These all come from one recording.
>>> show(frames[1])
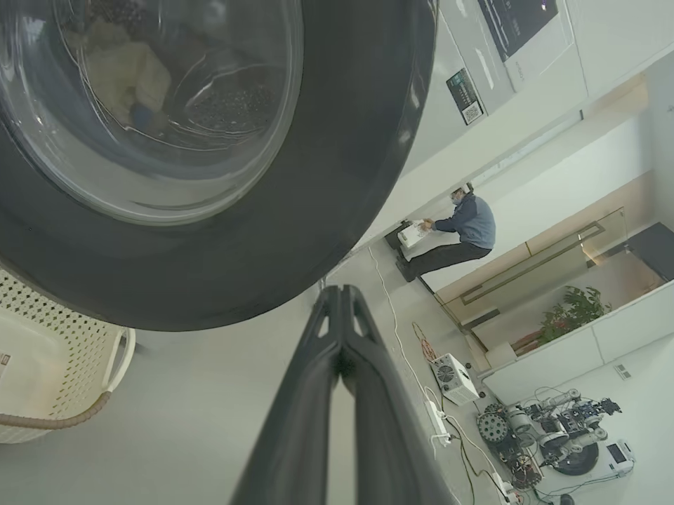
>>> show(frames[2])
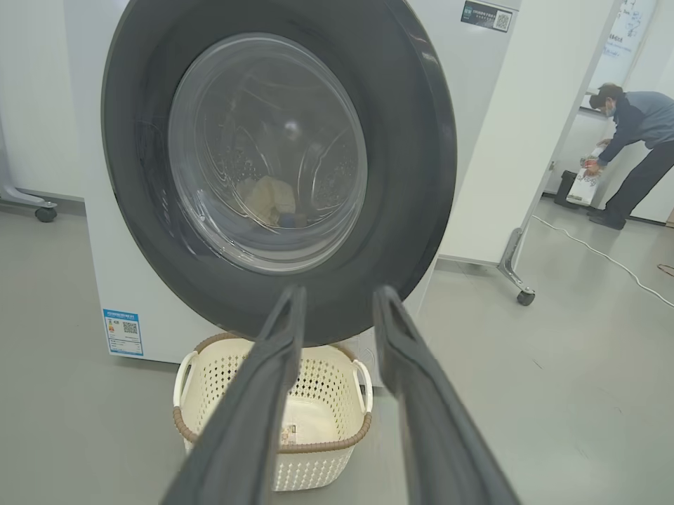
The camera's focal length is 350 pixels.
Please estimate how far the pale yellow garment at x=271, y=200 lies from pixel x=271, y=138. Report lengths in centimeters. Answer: Best guess: 9.6 cm.
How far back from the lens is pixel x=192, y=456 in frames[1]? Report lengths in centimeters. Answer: 60.4 cm or so.
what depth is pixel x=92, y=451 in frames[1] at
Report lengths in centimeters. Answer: It's roughly 48.3 cm from the lens.
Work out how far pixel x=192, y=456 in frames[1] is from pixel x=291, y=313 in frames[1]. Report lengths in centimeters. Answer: Straight line: 59.5 cm.
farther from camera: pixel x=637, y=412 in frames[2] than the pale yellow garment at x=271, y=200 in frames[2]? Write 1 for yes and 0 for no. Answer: 1
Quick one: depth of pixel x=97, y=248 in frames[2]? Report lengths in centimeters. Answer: 54.6 cm.
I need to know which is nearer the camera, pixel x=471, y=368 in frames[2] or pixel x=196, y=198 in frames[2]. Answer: Pixel x=196, y=198 in frames[2], by the look of it.
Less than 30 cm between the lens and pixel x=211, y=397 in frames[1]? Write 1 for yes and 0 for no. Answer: 0
